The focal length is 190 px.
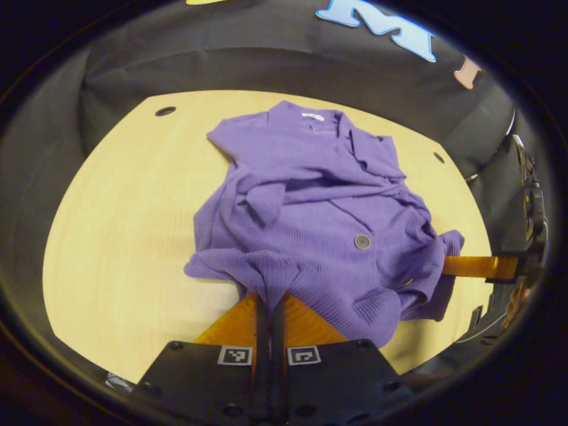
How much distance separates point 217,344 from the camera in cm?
7.0

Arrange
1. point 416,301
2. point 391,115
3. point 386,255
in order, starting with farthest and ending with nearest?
point 391,115 → point 386,255 → point 416,301

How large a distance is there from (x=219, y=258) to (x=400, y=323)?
0.872 feet

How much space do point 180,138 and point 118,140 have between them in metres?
0.196

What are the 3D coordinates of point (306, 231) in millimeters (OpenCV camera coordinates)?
(29, 25, 233)

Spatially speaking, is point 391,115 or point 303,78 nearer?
point 303,78

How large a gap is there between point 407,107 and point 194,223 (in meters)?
0.771

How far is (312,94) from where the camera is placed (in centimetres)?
50.1

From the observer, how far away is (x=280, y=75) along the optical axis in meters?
0.436

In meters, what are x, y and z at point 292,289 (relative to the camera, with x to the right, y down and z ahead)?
(0.008, 0.073, 0.149)

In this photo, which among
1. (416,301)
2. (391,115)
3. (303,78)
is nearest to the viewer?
(416,301)

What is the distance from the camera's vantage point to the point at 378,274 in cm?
21.8

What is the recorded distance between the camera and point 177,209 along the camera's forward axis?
23.0 cm

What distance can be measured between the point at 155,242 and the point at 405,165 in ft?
1.787

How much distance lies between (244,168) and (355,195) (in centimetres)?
17.3

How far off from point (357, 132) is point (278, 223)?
30.4 centimetres

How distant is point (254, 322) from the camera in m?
0.098

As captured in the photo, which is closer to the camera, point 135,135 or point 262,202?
point 262,202

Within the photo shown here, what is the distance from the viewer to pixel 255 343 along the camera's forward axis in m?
0.075

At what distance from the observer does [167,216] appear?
0.729ft

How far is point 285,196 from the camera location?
25.1cm

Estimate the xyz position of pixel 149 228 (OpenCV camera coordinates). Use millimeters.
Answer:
(-180, 22, 208)
